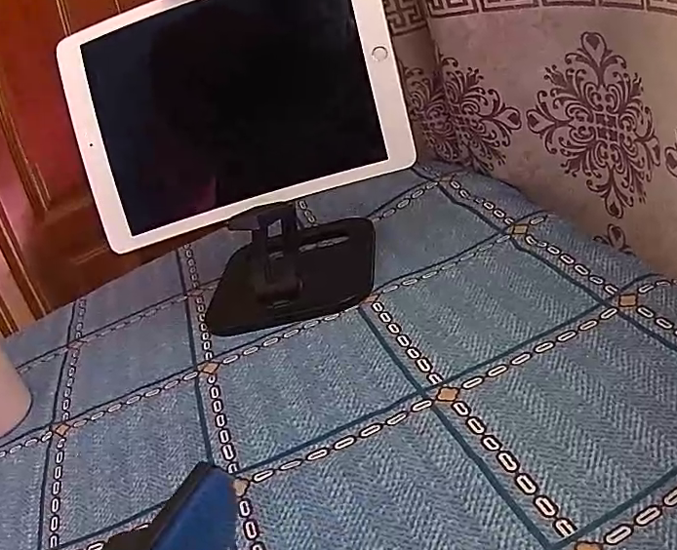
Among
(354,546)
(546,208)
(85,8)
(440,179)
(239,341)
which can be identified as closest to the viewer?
(354,546)

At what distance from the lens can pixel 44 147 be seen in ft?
3.044

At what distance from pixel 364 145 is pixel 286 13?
11.0 centimetres

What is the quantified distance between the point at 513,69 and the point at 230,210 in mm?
246

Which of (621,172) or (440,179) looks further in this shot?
(440,179)

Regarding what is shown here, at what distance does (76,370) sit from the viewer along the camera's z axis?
0.477 metres

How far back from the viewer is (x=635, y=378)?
281 mm

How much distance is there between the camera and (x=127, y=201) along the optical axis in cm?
42.6

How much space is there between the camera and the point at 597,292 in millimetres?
354

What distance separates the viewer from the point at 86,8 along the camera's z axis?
0.858 metres

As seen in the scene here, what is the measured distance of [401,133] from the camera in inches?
16.25

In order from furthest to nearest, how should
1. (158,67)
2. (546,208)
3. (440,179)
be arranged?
(440,179), (546,208), (158,67)

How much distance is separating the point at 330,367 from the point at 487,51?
28.1cm

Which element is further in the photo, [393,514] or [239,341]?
[239,341]

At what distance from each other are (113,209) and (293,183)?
0.453 ft

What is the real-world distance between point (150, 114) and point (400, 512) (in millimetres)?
312

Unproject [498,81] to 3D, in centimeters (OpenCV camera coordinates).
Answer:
(12.7, -16.1, 46.6)

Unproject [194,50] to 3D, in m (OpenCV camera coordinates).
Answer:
(-0.106, -0.155, 0.393)

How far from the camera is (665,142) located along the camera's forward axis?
1.092 feet

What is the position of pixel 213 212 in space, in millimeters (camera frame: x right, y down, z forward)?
(-92, -45, 430)

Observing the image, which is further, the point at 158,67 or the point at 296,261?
the point at 296,261

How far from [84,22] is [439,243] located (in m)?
0.752

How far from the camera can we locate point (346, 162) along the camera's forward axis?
0.419m
